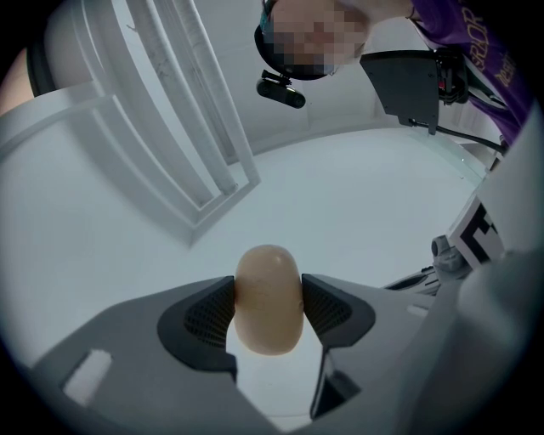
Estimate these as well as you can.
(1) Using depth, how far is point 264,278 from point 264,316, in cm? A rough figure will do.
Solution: around 3 centimetres
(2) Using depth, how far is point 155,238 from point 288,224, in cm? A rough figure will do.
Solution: around 68 centimetres
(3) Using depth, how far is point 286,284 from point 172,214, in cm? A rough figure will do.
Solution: around 83 centimetres
